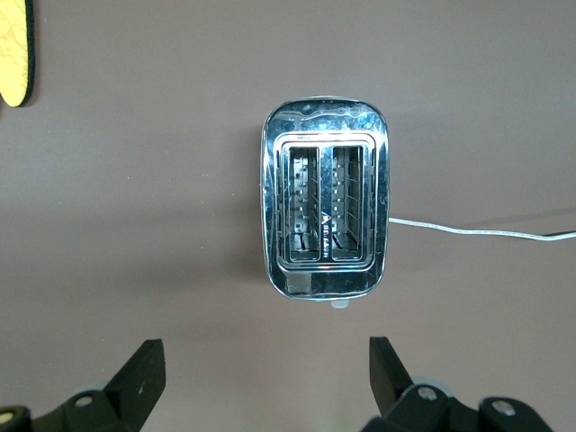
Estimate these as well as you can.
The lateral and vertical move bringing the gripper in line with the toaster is 5.6 cm right and 4.0 cm up.
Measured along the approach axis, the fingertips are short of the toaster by 26.5 cm.
